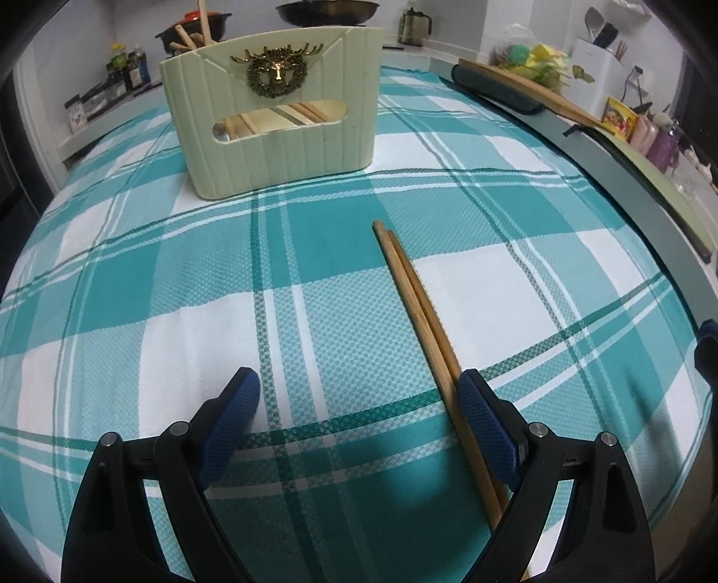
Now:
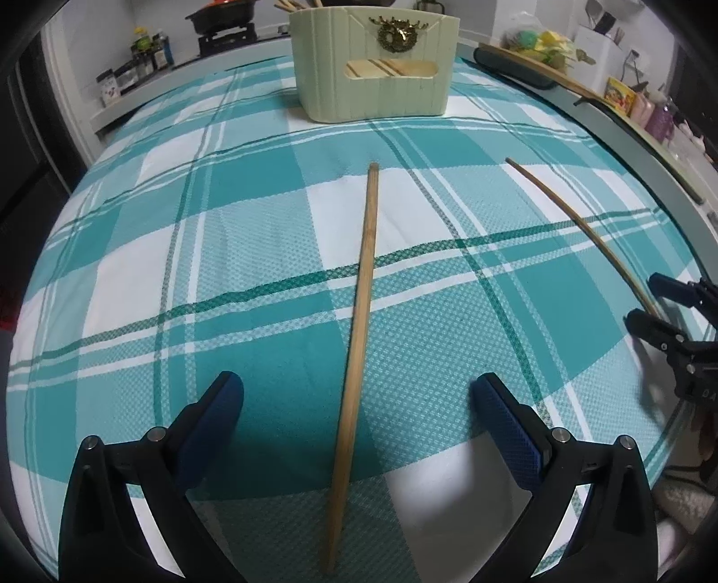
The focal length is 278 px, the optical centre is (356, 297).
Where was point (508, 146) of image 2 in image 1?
[444, 218]
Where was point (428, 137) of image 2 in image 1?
[318, 219]
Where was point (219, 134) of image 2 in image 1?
[120, 210]
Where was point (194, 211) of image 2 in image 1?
[72, 330]
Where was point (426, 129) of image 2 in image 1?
[324, 201]
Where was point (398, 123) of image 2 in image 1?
[289, 196]
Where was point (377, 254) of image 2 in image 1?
hidden
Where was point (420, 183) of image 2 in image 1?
[263, 320]
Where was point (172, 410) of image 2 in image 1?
[67, 515]
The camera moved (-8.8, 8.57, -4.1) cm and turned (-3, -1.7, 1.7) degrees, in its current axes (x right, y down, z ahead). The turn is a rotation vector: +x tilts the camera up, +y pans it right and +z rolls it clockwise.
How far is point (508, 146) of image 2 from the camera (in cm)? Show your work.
Match in image 1: (444, 218)
Lens distortion: too large to triangulate
Depth by eye ~ 22.4 cm
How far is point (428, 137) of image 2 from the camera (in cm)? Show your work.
Match in image 1: (318, 219)
Lens distortion: too large to triangulate
Depth by eye ~ 21.9 cm
